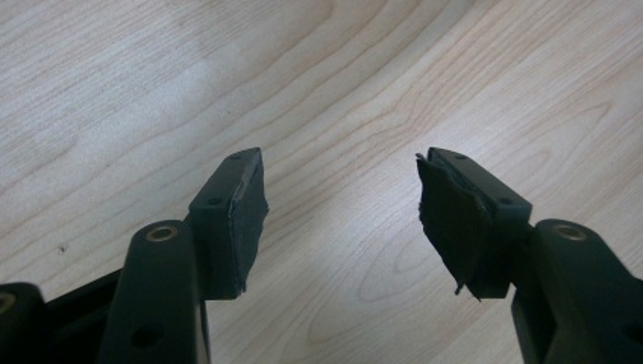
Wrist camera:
Input: Compute the depth of the desk seen at x=341, y=91 in camera coordinates. (Unit: meters)
Output: Approximately 0.156 m.
Input: Does the surface at x=463, y=234 lie farther from the camera than the surface at x=302, y=226? Answer yes or no.
Output: No.
Input: Depth estimate for the surface at x=370, y=328, please. (Unit: meters)
Output: Approximately 0.154 m.
Input: How far apart, point to point, are the desk seen at x=341, y=91 and the surface at x=216, y=322 (meters)?
Output: Approximately 0.118 m.
Input: Is the camera more than 0.36 m away from the surface at x=414, y=176? Answer yes or no.
Output: No.
Input: depth of the surface at x=260, y=18
(Unit: meters)
Output: Approximately 0.151 m.
